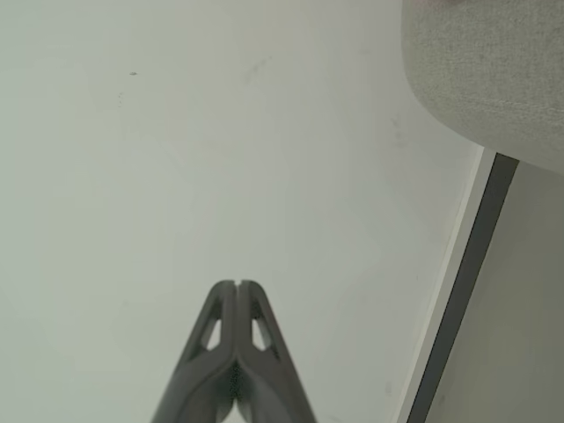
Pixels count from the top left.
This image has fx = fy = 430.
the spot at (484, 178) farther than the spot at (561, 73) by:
19in
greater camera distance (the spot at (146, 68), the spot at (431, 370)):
the spot at (431, 370)
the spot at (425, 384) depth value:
32in
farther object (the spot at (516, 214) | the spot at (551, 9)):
the spot at (516, 214)
